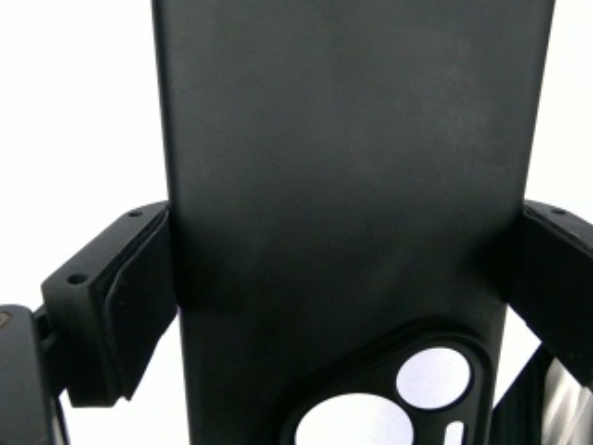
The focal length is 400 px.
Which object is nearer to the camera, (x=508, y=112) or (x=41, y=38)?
(x=508, y=112)

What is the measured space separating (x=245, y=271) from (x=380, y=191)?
0.03 meters

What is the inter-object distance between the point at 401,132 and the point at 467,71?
0.02 meters

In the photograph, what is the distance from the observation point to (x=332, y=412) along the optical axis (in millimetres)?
88

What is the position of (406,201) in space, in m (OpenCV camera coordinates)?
(0.022, -0.004, 0.078)

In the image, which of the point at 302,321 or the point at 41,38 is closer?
the point at 302,321

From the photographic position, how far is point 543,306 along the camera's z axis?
0.251ft

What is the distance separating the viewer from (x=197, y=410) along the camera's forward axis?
0.303 ft

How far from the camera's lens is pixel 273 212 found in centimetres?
7.8

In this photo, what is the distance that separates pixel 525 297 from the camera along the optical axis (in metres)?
0.08

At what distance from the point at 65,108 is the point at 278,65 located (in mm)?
138

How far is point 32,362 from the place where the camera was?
0.05 meters

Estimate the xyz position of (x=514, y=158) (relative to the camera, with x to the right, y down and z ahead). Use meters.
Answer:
(0.043, -0.013, 0.077)

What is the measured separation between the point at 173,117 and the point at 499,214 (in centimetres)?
6.6

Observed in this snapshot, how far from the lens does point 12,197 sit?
17.7 cm

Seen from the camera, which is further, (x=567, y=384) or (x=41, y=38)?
(x=567, y=384)

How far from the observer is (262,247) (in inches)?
3.13

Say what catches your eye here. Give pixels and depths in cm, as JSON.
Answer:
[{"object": "black phone case", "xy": [351, 165], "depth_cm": 7.6}]
